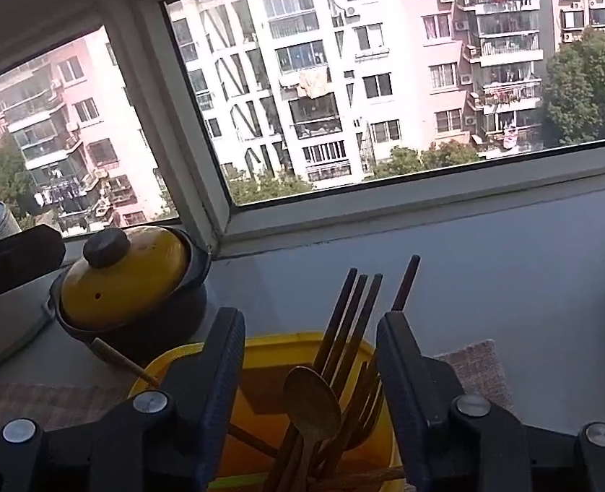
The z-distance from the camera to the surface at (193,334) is 44.9 centimetres.
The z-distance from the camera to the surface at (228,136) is 52.8 centimetres.
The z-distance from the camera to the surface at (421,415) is 7.8 centimetres.
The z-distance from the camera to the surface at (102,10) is 38.2 centimetres.
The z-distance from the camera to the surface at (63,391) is 41.9 centimetres.
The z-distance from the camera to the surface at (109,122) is 51.9 centimetres.
